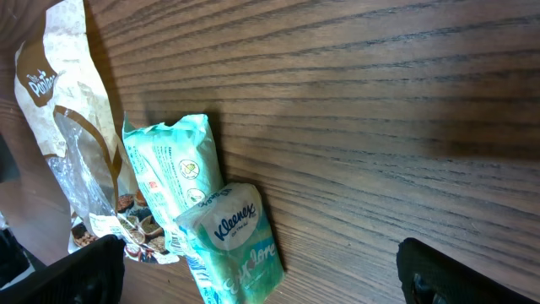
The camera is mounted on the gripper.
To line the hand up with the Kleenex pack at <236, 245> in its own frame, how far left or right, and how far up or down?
left by 18 millimeters, down by 41 millimeters
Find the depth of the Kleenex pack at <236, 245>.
153 millimeters
